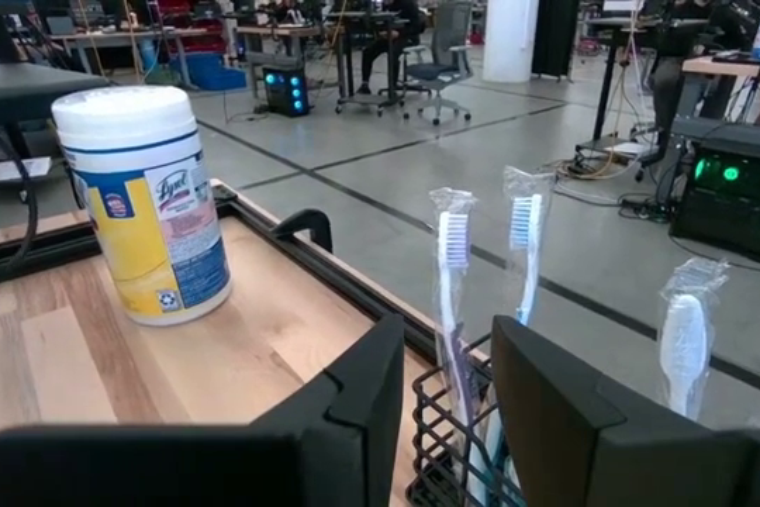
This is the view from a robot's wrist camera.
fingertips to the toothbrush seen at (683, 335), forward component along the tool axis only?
5.7 cm.

